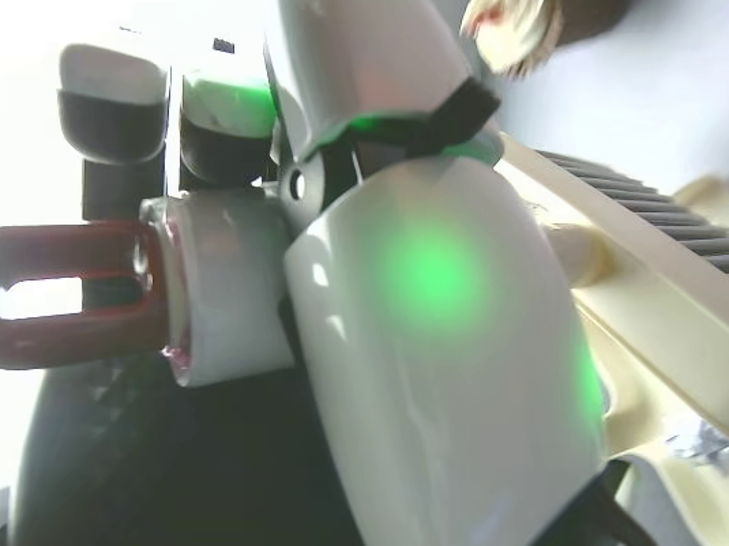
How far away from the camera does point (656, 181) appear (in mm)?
232

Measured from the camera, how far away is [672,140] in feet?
0.714

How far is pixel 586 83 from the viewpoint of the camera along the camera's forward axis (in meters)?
0.260

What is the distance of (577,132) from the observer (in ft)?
0.901

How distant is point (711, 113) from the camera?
19.6cm

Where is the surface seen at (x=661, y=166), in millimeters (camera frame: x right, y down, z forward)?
(155, -56, 227)

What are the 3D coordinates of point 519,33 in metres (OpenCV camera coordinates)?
(0.077, -0.118, 0.217)

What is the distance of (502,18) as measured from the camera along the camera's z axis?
0.220 m

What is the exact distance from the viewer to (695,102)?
202 mm

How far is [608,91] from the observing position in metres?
0.247

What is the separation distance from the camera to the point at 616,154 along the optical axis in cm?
25.1
